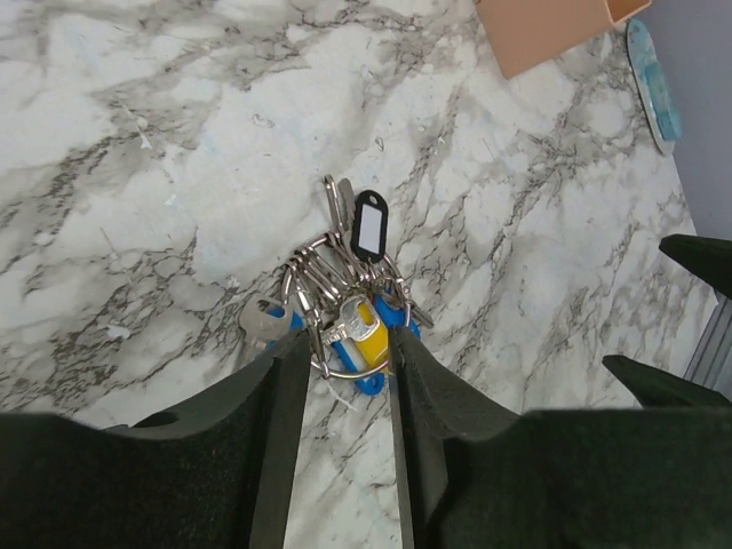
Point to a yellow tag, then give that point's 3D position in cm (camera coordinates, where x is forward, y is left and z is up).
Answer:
(372, 347), at (26.1, -0.1, -3.9)

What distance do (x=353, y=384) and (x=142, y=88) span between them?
186 millimetres

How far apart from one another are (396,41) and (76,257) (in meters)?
0.24

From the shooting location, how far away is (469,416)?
0.244 ft

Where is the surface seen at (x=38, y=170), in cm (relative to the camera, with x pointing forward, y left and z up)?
(17.9, 13.4, 4.4)

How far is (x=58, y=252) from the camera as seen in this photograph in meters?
0.18

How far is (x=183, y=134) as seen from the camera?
0.21 m

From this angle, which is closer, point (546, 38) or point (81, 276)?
point (81, 276)

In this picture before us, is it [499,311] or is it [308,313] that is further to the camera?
[499,311]

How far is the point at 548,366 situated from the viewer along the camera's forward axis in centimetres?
37.7

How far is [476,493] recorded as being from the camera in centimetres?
5.2

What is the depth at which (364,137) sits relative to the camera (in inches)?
10.97

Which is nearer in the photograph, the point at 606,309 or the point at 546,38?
the point at 546,38

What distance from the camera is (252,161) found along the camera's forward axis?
23.4 cm

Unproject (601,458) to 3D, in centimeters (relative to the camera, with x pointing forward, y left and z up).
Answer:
(3.2, -1.6, -1.3)

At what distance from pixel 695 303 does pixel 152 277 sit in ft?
2.16

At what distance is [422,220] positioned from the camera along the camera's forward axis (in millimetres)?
303

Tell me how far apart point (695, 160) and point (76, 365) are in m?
0.71
